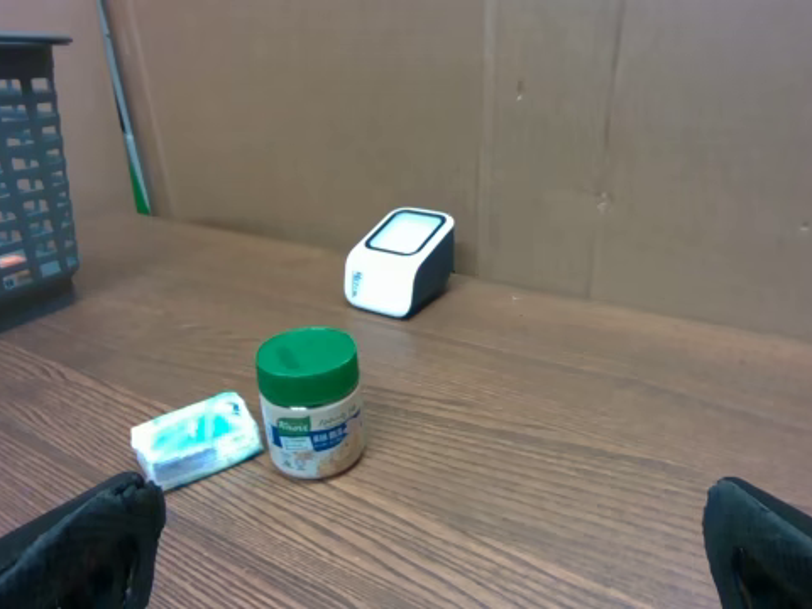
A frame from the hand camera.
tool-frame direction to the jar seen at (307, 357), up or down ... down
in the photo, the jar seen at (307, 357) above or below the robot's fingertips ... above
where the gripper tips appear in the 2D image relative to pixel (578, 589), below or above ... above
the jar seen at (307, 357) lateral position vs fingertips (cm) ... 9.0 to the left
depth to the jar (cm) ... 35.5
